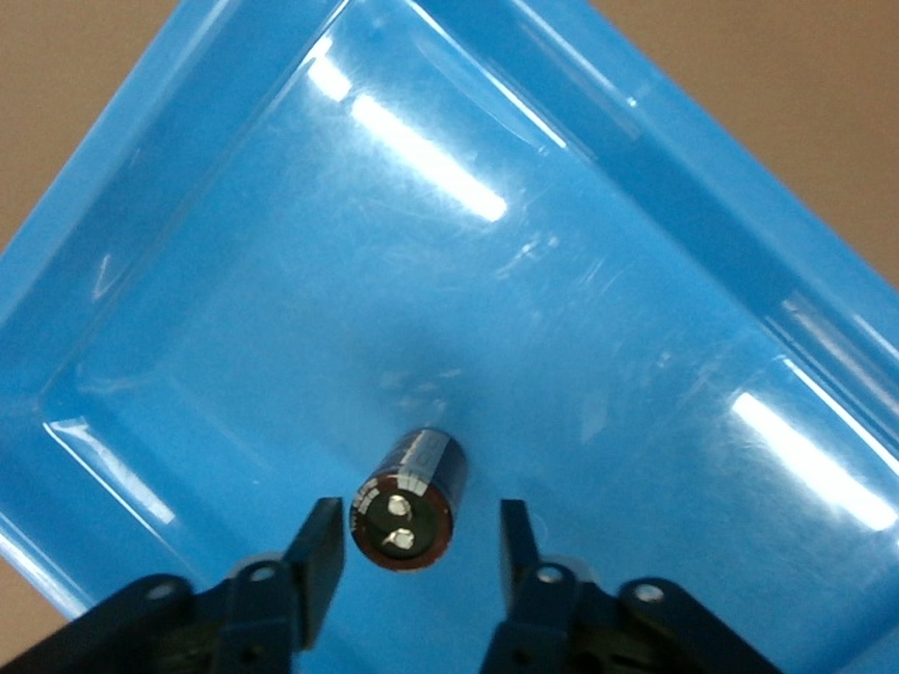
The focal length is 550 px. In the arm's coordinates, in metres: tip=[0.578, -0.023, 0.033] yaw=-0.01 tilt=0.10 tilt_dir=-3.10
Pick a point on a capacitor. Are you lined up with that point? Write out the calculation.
Capacitor: at (406, 500)
Spot straight below the gripper: (419, 548)
Error right in the image ≈ -0.001 m
Error up in the image ≈ 0.019 m
Image right, in the arm's axes = (cos(yaw), sin(yaw)) = (cos(-0.01), sin(-0.01)) = (1.000, -0.010)
Image up, in the arm's axes = (-sin(yaw), cos(yaw)) = (0.010, 1.000)
Move = error right × image right + error up × image up = -0.001 × (1.000, -0.010) + 0.019 × (0.010, 1.000) = (-0.001, 0.019) m
New position = tip + move = (0.578, -0.023) + (-0.001, 0.019) = (0.577, -0.004) m
Length of the move = √((-0.001)² + 0.019²) = 0.019 m
Lined up (within 0.02 m)? 0.019 < 0.02, so yes
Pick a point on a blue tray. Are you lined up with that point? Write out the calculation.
Blue tray: at (674, 211)
Spot straight below the gripper: (419, 548)
Error right in the image ≈ 0.079 m
Error up in the image ≈ 0.101 m
Image right, in the arm's axes = (cos(yaw), sin(yaw)) = (cos(-0.01), sin(-0.01)) = (1.000, -0.010)
Image up, in the arm's axes = (-sin(yaw), cos(yaw)) = (0.010, 1.000)
Move = error right × image right + error up × image up = 0.079 × (1.000, -0.010) + 0.101 × (0.010, 1.000) = (0.080, 0.100) m
New position = tip + move = (0.578, -0.023) + (0.080, 0.100) = (0.658, 0.077) m
Length of the move = √(0.080² + 0.100²) = 0.128 m
Lined up (within 0.02 m)? 0.128 ≥ 0.02, so no
